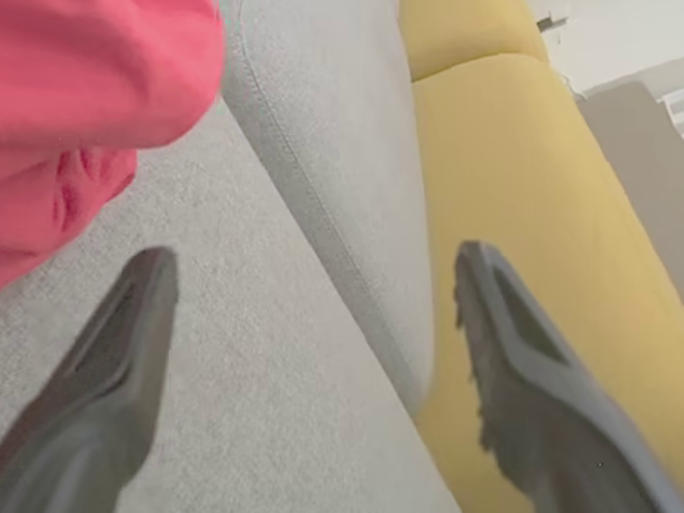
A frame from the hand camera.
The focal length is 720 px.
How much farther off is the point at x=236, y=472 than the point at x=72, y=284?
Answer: 6.2 cm
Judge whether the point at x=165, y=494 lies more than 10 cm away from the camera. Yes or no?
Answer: yes
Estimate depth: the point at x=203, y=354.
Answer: 29.3 cm
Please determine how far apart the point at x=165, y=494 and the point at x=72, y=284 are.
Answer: 7.8 cm
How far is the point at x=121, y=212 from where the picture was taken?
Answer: 26.9 cm
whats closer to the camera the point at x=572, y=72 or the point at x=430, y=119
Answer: the point at x=430, y=119
